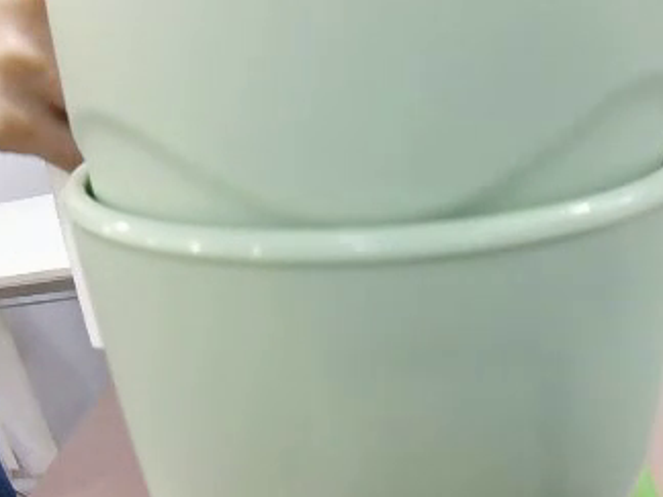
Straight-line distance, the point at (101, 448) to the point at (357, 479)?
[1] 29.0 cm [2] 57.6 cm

2

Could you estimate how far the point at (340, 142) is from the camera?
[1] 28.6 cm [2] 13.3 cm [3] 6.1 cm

3

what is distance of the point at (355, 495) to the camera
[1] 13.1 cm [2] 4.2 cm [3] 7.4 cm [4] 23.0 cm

3

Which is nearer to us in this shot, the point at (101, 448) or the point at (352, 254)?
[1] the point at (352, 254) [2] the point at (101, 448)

1

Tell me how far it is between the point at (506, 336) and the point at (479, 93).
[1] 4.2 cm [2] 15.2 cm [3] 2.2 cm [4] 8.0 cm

3

